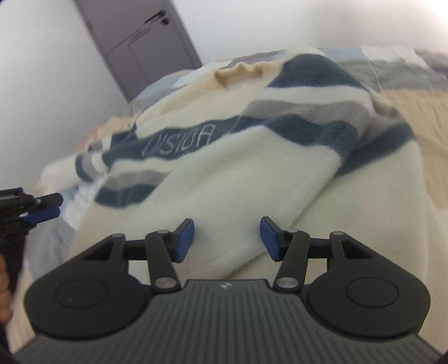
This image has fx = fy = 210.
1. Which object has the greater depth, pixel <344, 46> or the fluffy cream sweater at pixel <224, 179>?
pixel <344, 46>
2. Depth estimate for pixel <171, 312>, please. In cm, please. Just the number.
4.3
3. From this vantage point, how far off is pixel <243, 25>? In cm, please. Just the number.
93.6
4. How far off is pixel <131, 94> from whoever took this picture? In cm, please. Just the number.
165.4
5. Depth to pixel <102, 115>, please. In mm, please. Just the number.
1532
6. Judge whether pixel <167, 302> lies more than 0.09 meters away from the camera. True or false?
false
